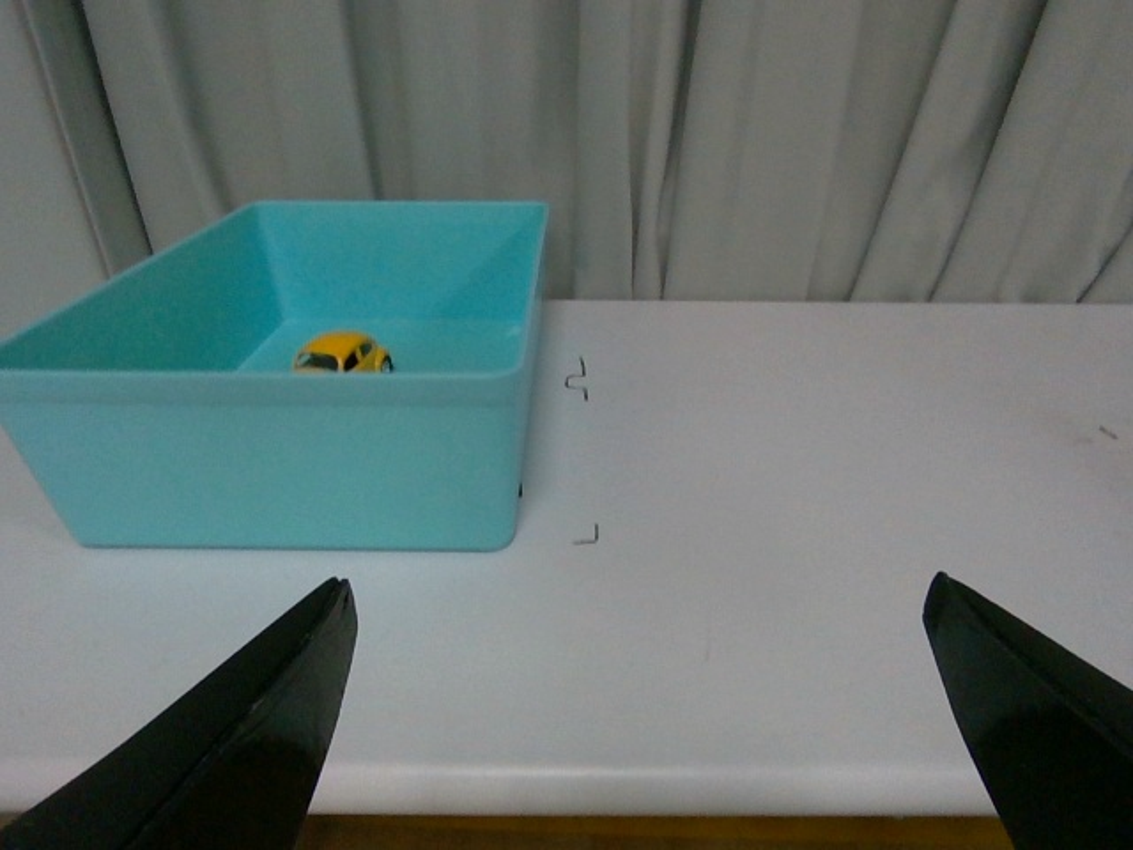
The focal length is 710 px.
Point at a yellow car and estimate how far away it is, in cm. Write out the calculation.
Pixel: (340, 349)
Opposite edges: (300, 351), (386, 351)
Apparent size = 386 − 300 = 86 px
Real size ≈ 6.2 cm
Depth = focal length × real size ÷ apparent size = 710 × 6.2 ÷ 86 = 51.2 cm
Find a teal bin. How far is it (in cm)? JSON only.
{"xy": [360, 452], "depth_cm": 32.8}
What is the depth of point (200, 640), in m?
0.31
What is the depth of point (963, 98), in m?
0.54
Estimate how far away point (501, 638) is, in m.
0.31
